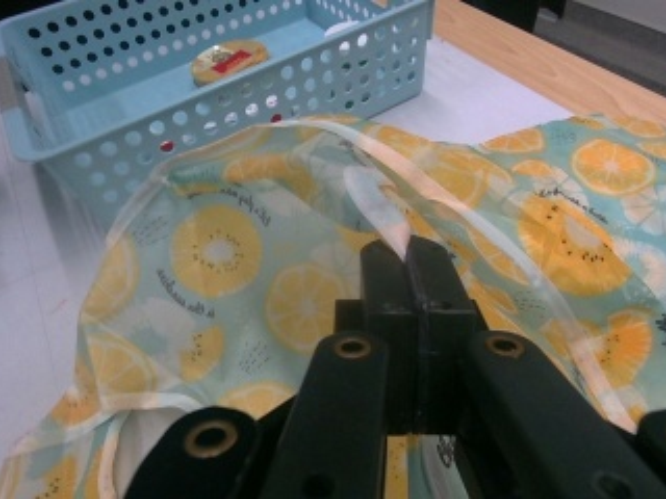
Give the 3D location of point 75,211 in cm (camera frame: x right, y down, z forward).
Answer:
(-19.0, -2.9, 34.6)

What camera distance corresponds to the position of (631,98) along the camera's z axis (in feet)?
1.21

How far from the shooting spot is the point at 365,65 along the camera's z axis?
32.8cm

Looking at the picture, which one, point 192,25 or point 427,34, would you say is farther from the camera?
point 192,25

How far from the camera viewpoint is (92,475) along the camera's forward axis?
0.717 feet

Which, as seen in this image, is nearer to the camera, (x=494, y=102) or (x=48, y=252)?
(x=48, y=252)

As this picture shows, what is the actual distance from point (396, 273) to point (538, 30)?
6.303ft

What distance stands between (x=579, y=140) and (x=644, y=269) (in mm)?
108

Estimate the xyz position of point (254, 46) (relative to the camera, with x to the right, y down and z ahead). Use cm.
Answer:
(-6.9, -18.2, 40.9)

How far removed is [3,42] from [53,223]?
0.14m

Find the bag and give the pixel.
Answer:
(585, 240)

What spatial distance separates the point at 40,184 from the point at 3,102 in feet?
0.31

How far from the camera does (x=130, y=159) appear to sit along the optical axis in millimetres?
281

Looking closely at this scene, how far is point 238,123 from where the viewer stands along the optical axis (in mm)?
304

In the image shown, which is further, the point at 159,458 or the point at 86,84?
the point at 86,84

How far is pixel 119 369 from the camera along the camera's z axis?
0.735 ft

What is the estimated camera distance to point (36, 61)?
392 mm

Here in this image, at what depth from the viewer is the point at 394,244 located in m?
0.11
